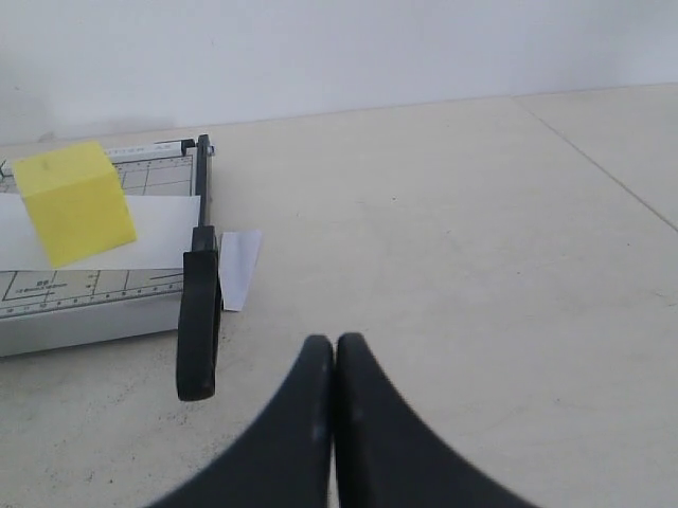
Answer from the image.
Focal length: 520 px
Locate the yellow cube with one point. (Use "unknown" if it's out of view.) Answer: 73,202
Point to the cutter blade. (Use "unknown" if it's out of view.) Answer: 200,296
